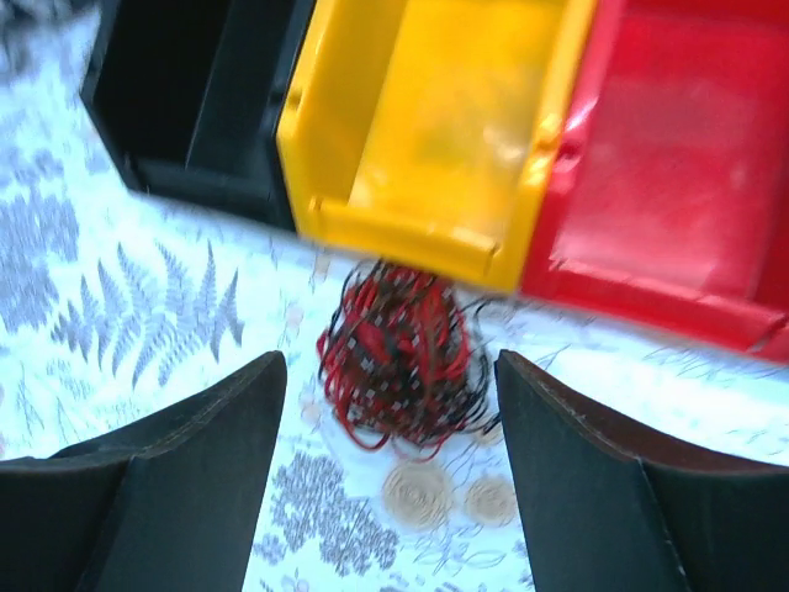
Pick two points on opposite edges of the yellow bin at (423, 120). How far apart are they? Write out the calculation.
True span: about 12.0 cm
Edge pixels: (292, 77), (556, 148)
Span in pixels = sqrt((556 - 292)^2 + (148 - 77)^2) = 273 px
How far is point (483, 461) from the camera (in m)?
0.265
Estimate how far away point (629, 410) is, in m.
0.249
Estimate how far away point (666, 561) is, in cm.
6.1
